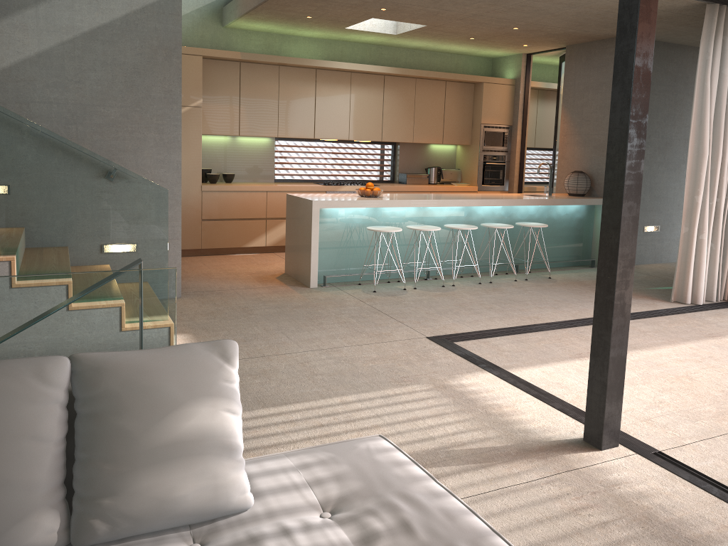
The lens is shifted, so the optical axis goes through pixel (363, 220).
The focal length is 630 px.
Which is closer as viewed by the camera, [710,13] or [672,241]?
[710,13]

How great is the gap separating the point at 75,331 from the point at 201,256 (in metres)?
5.78

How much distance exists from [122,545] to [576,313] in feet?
16.0

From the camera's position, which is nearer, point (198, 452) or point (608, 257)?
point (198, 452)

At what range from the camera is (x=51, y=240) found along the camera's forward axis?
4.12 m

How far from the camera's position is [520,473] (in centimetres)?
288

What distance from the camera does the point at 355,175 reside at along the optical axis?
9600 millimetres

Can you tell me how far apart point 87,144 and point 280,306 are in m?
2.16

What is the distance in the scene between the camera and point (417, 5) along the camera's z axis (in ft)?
21.7

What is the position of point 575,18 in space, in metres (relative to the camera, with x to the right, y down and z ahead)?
(2.35, -2.24, 6.99)

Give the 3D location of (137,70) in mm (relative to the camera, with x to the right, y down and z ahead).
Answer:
(-1965, -1297, 5451)

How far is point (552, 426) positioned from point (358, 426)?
1.05 metres

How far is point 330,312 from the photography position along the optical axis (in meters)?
5.52

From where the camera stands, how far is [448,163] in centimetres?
1012

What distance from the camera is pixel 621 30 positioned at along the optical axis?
2.97 meters

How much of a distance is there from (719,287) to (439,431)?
15.0ft

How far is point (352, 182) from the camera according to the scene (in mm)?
8982

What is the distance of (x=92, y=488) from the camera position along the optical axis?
1.65 m

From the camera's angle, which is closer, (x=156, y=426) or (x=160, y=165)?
(x=156, y=426)

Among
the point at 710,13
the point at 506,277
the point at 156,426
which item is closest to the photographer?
the point at 156,426

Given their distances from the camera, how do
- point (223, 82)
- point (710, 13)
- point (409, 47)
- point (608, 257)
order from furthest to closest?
point (409, 47), point (223, 82), point (710, 13), point (608, 257)

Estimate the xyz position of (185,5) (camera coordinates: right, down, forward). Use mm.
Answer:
(-2289, -2763, 8075)

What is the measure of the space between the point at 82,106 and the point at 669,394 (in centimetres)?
495
